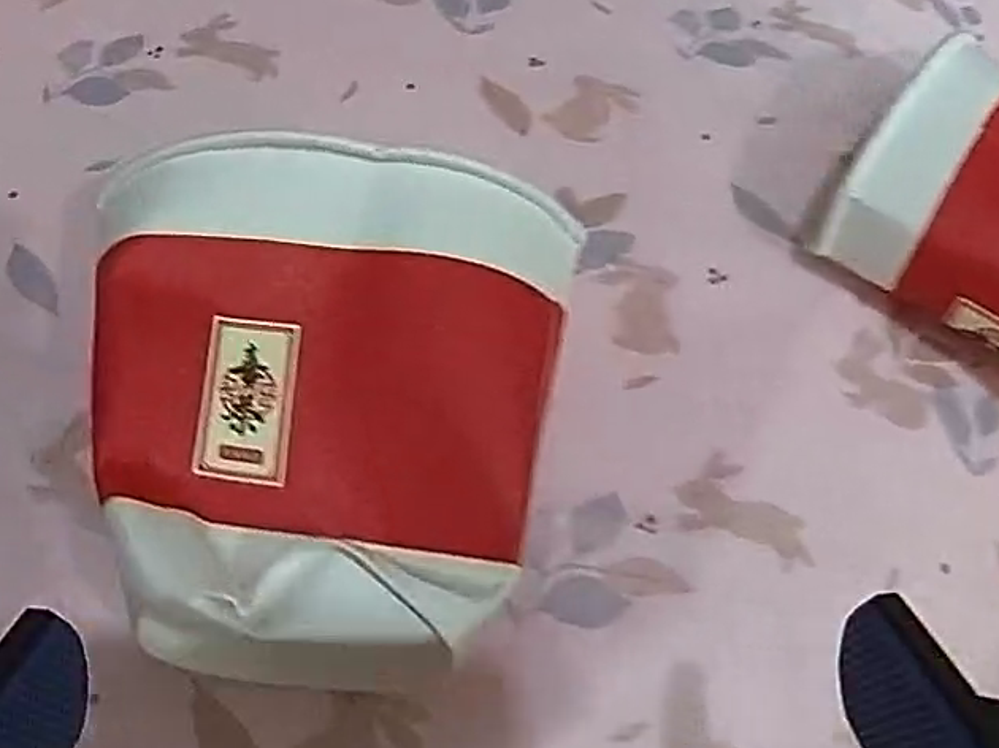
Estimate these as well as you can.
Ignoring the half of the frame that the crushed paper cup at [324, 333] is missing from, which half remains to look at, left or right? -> Left.
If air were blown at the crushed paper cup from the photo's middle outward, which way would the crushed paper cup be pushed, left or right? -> Left.
